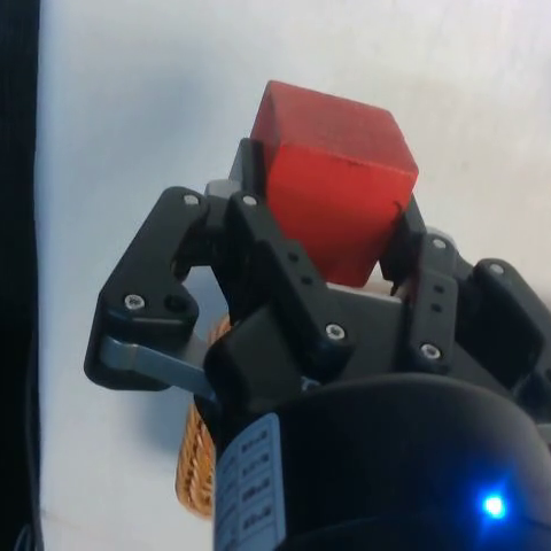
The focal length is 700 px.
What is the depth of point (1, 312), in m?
1.385
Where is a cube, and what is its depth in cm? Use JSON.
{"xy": [332, 191], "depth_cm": 20.6}
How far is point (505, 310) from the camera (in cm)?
18.2
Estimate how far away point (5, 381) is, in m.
1.461
